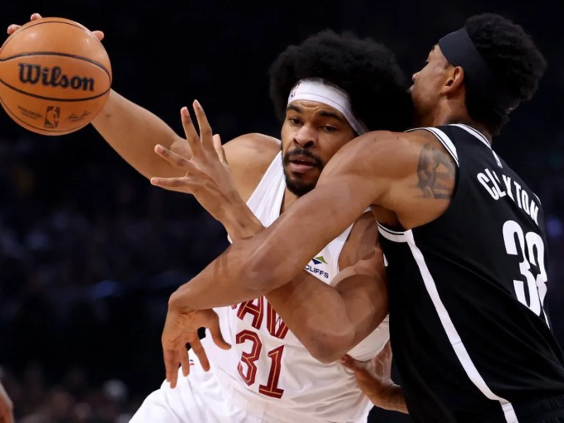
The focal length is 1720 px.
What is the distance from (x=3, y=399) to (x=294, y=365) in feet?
6.82

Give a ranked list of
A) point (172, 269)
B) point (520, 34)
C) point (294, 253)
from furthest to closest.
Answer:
point (172, 269) → point (520, 34) → point (294, 253)

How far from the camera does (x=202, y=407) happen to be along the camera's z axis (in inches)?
282

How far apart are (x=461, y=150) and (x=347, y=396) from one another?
1.68m

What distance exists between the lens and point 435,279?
18.5 ft

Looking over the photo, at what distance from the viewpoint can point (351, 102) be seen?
6.83m

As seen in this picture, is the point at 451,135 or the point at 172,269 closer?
the point at 451,135

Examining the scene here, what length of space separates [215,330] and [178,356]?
0.17m

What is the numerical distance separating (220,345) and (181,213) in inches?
395

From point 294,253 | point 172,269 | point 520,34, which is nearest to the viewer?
point 294,253

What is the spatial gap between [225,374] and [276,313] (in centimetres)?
61

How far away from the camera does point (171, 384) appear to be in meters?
6.40

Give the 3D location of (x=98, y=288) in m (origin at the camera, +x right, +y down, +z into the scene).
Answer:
(-1.54, 0.65, 14.39)

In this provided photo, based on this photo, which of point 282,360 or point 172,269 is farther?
point 172,269

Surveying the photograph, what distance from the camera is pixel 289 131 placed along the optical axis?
665cm

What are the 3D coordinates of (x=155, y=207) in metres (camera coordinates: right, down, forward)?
(-1.19, -0.04, 16.19)

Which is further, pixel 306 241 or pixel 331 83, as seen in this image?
pixel 331 83

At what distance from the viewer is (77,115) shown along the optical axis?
6620 millimetres

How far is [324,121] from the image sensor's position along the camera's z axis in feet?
21.8

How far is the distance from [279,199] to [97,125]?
129 centimetres

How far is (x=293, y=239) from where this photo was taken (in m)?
5.26

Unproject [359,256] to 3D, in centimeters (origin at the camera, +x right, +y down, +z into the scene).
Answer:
(28, 16, 629)

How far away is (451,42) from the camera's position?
6.47 m
